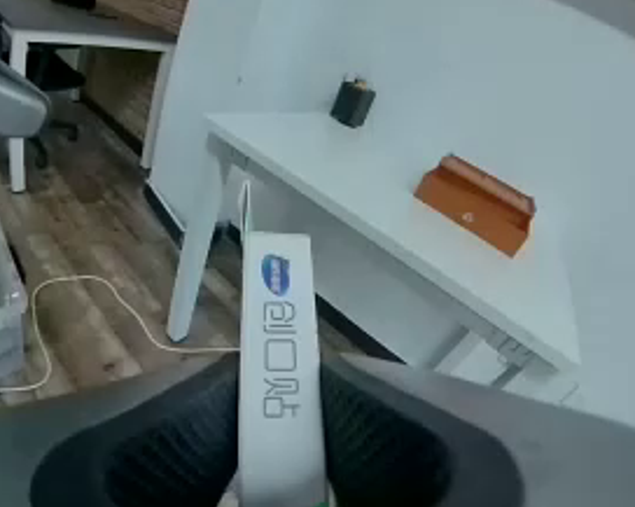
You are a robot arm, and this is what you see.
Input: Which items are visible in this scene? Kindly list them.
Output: White box, white tables, orange-brown box, dark container, pale cable, chair
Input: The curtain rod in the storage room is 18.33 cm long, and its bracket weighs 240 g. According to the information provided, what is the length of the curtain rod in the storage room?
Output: The curtain rod is 18.33 cm long.
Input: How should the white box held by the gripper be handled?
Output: Grip its sides gently, without crushing it.
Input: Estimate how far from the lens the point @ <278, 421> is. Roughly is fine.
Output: 10 cm.
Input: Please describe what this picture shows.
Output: A gripper holds a narrow white box in a room with a wooden-look floor, where a white table bears an orange-brown box and a small dark container.
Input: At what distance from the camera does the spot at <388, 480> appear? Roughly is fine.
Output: 8 cm.
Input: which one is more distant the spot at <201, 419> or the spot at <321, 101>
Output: The spot at <321, 101>.
